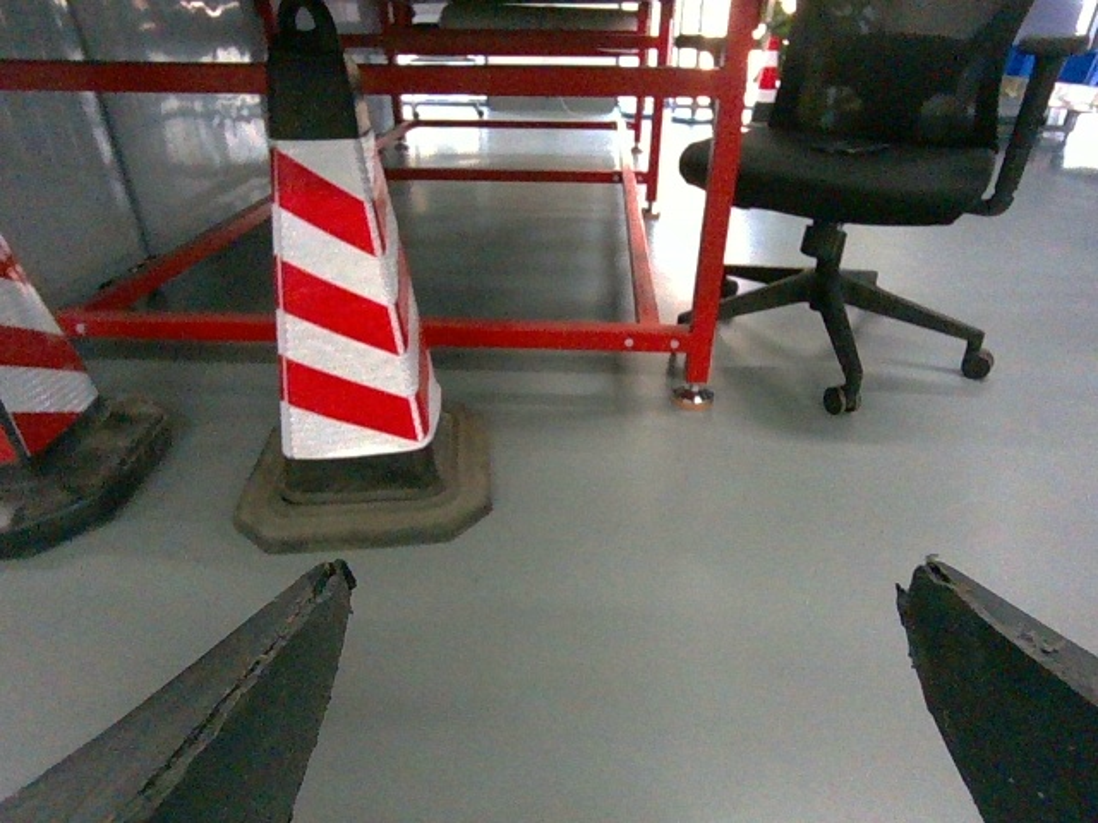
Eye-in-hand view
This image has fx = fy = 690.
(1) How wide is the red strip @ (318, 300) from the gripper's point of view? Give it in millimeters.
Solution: 57
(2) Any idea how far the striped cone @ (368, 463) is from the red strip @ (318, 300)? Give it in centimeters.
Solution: 24.0
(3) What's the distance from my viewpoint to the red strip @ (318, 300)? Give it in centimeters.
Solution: 88.4
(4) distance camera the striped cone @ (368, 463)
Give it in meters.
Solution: 0.983
